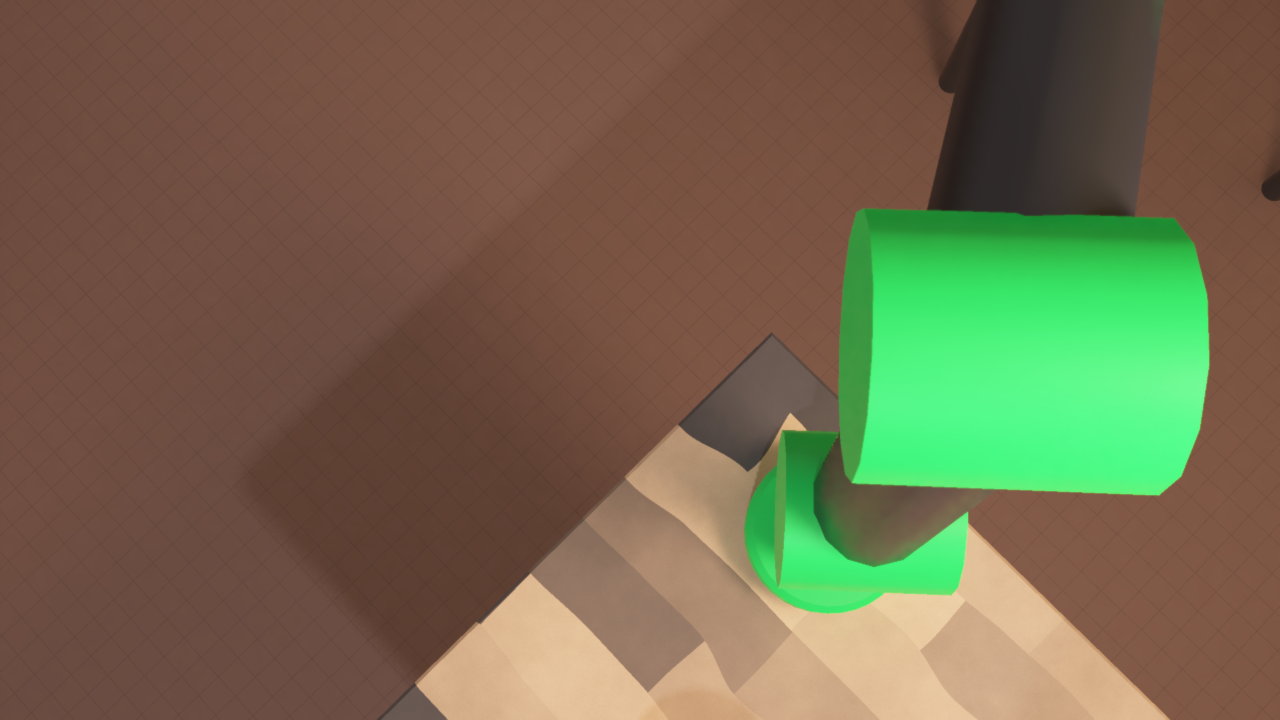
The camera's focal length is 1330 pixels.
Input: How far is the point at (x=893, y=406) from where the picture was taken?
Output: 30.3 cm
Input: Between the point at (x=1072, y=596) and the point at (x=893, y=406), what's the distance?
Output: 121.4 cm
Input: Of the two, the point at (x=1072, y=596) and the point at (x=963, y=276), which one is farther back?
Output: The point at (x=1072, y=596)
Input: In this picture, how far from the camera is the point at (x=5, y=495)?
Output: 148.0 cm
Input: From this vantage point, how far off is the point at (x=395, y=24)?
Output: 156.5 cm
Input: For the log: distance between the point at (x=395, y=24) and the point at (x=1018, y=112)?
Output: 132.5 cm
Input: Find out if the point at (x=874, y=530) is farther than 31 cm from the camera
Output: Yes
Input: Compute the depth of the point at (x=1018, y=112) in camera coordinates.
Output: 34.2 cm
